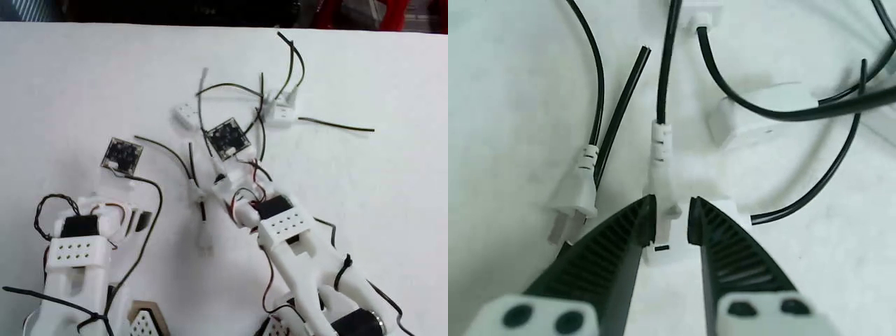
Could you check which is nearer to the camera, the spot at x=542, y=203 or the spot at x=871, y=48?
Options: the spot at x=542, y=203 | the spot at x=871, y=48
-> the spot at x=542, y=203
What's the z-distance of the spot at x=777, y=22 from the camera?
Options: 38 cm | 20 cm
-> 20 cm
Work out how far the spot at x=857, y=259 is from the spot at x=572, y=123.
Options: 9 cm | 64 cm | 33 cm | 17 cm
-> 17 cm
